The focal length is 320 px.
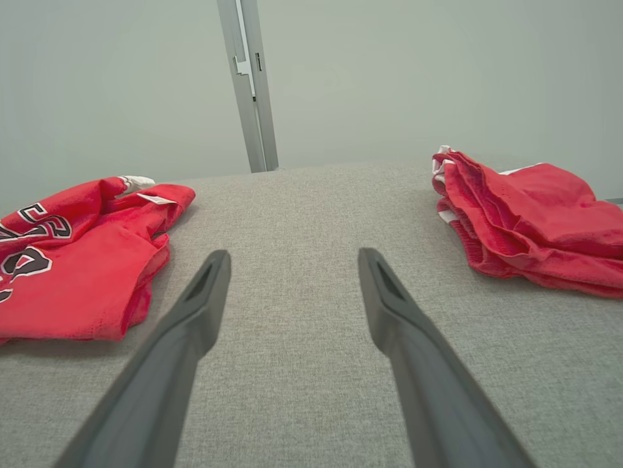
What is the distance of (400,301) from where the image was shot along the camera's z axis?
0.278 ft

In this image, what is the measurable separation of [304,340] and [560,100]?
865 mm

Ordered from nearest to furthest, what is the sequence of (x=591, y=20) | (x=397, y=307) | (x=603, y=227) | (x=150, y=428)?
(x=150, y=428)
(x=397, y=307)
(x=603, y=227)
(x=591, y=20)

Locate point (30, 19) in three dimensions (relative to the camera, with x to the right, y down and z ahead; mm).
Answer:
(-588, -454, 587)

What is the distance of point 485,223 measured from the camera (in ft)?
0.82

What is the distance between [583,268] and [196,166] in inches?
30.10

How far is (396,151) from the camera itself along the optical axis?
2.661 ft

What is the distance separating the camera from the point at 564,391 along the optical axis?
18.9cm

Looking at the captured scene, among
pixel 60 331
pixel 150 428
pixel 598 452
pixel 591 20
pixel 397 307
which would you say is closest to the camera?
pixel 150 428

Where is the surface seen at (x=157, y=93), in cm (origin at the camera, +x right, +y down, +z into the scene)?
(-35.1, -32.1, 69.1)

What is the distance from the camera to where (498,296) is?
0.799 feet

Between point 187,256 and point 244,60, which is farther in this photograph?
point 244,60

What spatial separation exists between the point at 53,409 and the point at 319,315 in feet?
0.61

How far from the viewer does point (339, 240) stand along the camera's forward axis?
12.03 inches

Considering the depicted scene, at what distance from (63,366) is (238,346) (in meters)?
0.12

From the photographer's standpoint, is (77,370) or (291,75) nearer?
(77,370)

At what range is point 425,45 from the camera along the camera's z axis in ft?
2.23

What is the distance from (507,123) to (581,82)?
16.7cm

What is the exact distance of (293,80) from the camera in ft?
2.33

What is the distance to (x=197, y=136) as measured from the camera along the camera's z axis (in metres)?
0.75

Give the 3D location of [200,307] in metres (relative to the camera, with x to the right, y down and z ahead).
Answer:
(-0.028, 0.019, 0.080)

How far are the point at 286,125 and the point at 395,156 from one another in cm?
28.2

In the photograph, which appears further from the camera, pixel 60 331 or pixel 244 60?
pixel 244 60
